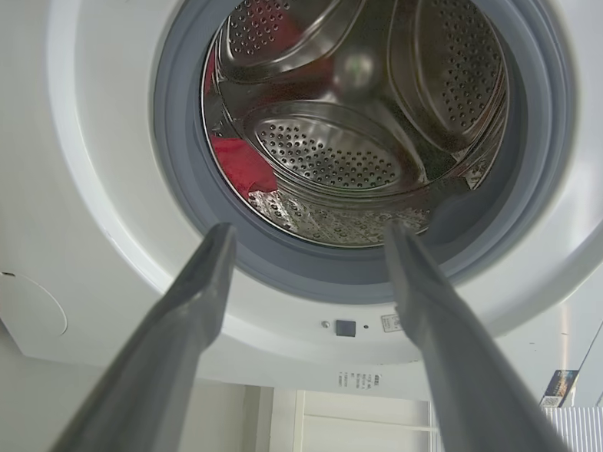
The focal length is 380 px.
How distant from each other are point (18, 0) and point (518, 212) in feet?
1.438

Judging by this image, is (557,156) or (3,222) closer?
(557,156)

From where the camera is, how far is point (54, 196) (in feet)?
1.226

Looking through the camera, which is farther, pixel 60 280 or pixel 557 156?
pixel 60 280

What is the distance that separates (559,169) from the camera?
0.958 ft

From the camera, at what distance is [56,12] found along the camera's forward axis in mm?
282

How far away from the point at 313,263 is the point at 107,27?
29.8 cm

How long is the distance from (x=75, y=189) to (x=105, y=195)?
0.086 ft

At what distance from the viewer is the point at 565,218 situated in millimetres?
309

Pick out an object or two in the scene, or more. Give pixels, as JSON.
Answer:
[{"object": "grey rubber ring", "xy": [173, 136]}, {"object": "perforated steel drum", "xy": [326, 153]}]

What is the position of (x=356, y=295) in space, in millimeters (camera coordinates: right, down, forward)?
(57, 73, 397)

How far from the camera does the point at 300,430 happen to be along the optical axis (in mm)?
1814

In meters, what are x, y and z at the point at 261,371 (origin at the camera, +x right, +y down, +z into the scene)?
(-0.046, 0.168, 0.444)

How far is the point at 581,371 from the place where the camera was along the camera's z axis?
37.3 cm

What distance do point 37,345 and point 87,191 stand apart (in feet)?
0.932

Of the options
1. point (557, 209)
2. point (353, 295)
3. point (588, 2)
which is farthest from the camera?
point (353, 295)

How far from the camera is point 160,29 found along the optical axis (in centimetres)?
29.5

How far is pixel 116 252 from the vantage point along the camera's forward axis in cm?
39.2
